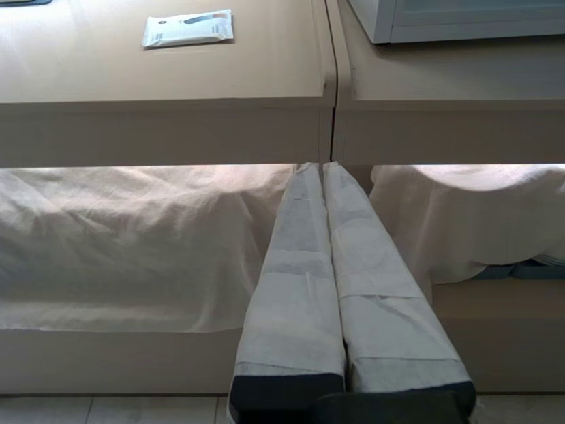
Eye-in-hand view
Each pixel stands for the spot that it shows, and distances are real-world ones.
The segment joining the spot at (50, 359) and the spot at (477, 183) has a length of 966 mm.
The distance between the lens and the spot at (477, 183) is 778 mm.
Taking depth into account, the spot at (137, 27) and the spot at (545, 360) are 1075 mm apart.
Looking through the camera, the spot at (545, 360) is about 1005 mm away.
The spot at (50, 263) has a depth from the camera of 877 mm.
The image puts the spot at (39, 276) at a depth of 893 mm.
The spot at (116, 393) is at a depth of 1161 mm.
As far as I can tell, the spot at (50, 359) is 993 mm from the camera.
